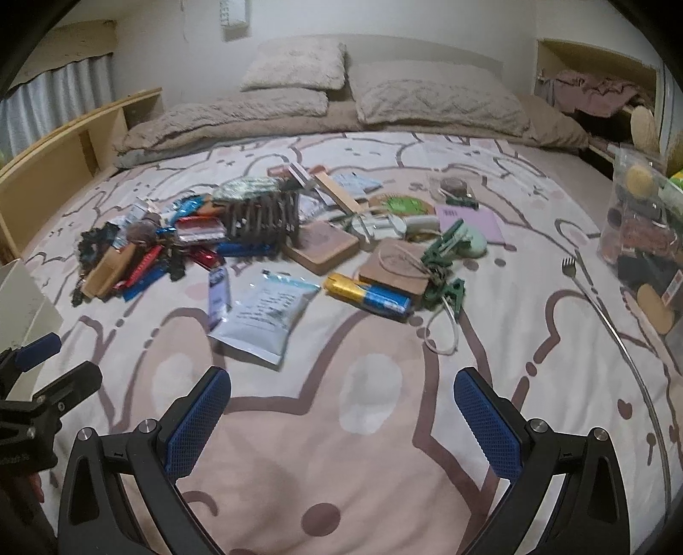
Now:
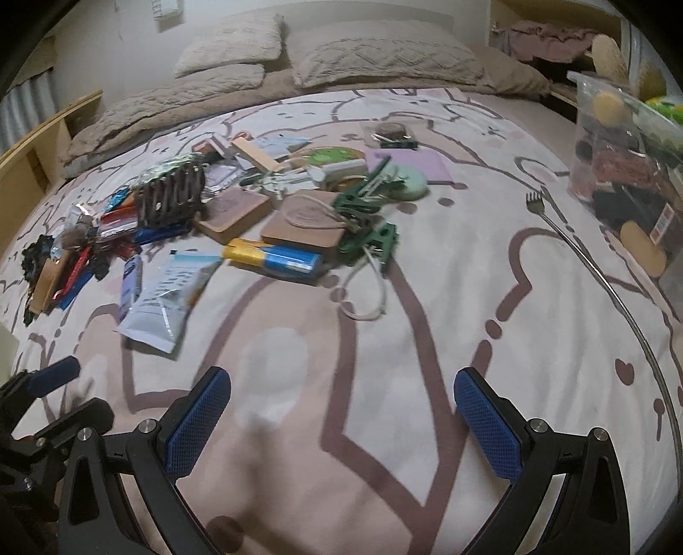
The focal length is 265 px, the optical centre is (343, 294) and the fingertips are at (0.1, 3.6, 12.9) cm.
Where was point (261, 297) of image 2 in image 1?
[359, 327]
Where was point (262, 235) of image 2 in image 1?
[360, 275]
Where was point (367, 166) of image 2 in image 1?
[439, 222]
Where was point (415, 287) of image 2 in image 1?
[478, 332]
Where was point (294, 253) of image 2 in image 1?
[389, 295]
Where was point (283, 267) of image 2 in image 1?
[381, 306]
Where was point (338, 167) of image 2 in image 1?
[417, 220]
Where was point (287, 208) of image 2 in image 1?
[381, 255]
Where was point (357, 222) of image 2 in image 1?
[439, 276]
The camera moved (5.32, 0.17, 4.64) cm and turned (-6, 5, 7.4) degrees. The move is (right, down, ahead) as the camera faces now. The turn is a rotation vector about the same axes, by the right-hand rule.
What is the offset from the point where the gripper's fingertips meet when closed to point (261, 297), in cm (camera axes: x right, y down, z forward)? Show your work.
Match in image 1: (359, 327)
Lens distortion: small
Corrected for the turn = (359, 327) rotated by (6, -5, -7.4) degrees = (338, 298)
Disparity in x = 338 - 261 = 77 px
Pixels from centre = 338 - 343 = -5 px
Depth = (focal length * move right - pixels from centre * move ahead) / disparity = (265 * 5.32 - (-5) * 4.64) / 77 = (1409.8 - (-23.2)) / 77 = 1433 / 77 = 18.6 cm
Right of the camera ≈ -6.0 cm
Down from the camera ≈ 0.2 cm
Offset = (right, down, depth) - fingertips = (-6.0, 0.2, 18.6) - (0.1, 3.6, 12.9) = (-6.1, -3.4, 5.7) cm
Would closing now pinch that exact spot? no
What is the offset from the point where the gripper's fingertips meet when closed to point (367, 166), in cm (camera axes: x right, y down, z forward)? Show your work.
Match in image 1: (439, 222)
Lens distortion: too large to triangulate
Depth ≈ 25.1 cm
Right of the camera ≈ 2.4 cm
Down from the camera ≈ -13.3 cm
Offset = (right, down, depth) - fingertips = (2.4, -13.3, 25.1) - (0.1, 3.6, 12.9) = (2.3, -16.9, 12.2) cm
Would closing now pinch that exact spot? no
